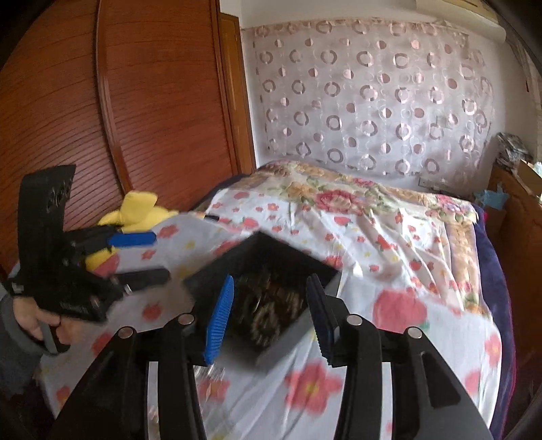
Can you tell how much farther the camera is from the spot at pixel [196, 106] than from the spot at pixel [291, 379]? 74.2 centimeters.
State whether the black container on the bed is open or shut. The black container is open at the top.
How far is the point at pixel [271, 305] to the box at pixel [271, 267]? 5.9 centimeters.
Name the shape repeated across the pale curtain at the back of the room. Circles
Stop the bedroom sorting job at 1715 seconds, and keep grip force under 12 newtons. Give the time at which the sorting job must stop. 1715 seconds
Which is closer to the camera if you compare the box at pixel [271, 267] and the point at pixel [271, 305]? The point at pixel [271, 305].
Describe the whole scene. A black box holding some dark items sits on a bed with a flowered cover in a bedroom. A gripper with blue tips reaches in from the bottom, and a hand holds another black and blue gripper on the left. A wooden panel and a pale patterned curtain are in the background.
